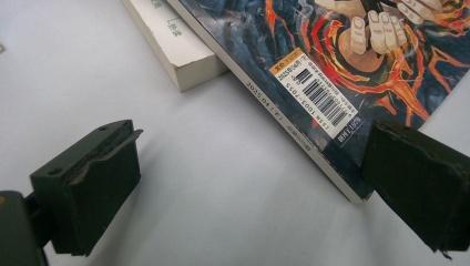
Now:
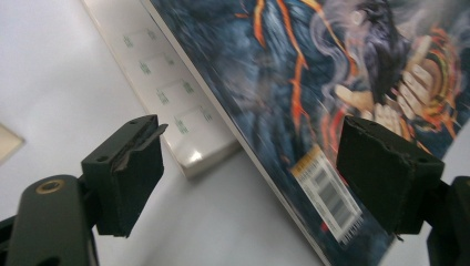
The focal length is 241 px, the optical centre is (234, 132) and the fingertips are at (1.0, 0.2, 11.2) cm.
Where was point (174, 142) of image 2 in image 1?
[166, 44]
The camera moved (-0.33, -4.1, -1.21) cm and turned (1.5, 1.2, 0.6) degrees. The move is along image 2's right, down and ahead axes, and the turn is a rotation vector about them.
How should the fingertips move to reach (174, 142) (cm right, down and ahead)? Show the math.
Match in image 1: (166, 44)
Lens distortion: small
Corrected for the turn = (166, 44) rotated by (-1.5, -1.2, -0.6) degrees = (160, 51)
Shift in y = 51 - 142 = -91 px
Pixels from centre = 51 - 132 = -81 px
Depth = (focal length × move down - pixels from centre × move ahead) / shift = (241 × (-4.1) - (-81) × (-1.21)) / (-91) = (-988.1 - 98.01) / (-91) = -1086.11 / (-91) = 11.9 cm
Right of the camera = (x - centre x) × depth / focal length = (174 - 234) × 11.9 / 241 = -3.0 cm
Down from the camera = (y - centre y) × depth / focal length = (142 - 132) × 11.9 / 241 = 0.5 cm
From the fingertips = (right, down, depth) - fingertips = (-3.0, 0.5, 11.9) - (1.0, 0.2, 11.2) = (-4.0, 0.3, 0.7) cm
Between the fingers? maybe
